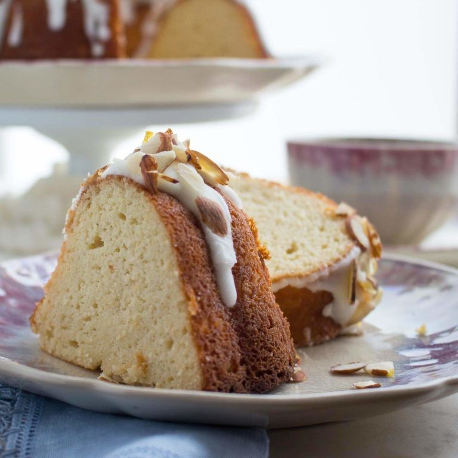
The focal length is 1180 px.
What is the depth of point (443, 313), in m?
0.504
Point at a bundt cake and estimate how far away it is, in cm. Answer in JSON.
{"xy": [164, 280], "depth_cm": 40.9}
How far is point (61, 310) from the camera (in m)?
0.451
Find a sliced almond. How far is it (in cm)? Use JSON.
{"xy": [352, 282], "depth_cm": 49.6}
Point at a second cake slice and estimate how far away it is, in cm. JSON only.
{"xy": [314, 257], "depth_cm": 49.3}
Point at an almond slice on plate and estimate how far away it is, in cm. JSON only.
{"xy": [347, 368], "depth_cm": 44.2}
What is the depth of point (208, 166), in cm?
43.2
